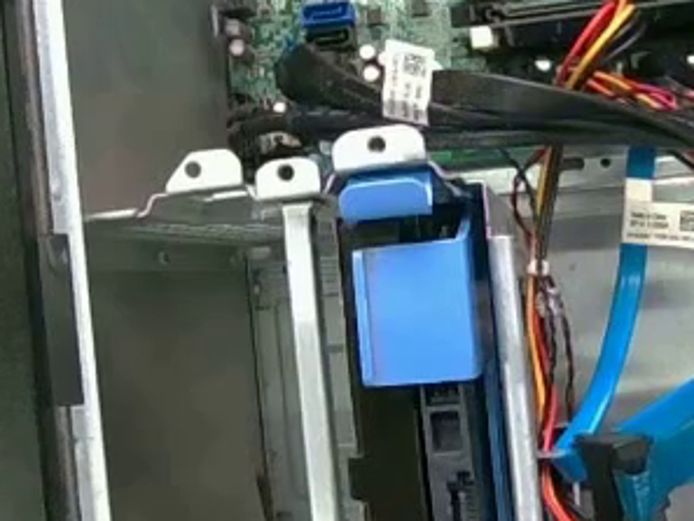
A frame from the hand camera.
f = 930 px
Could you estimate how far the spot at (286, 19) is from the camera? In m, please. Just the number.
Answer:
0.322
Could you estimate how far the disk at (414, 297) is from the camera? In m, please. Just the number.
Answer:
0.171
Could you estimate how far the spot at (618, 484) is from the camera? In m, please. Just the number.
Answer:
0.200
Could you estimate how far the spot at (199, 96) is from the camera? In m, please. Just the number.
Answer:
0.293
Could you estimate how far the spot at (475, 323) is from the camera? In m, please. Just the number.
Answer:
0.172
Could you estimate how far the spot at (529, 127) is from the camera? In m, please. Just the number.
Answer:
0.238
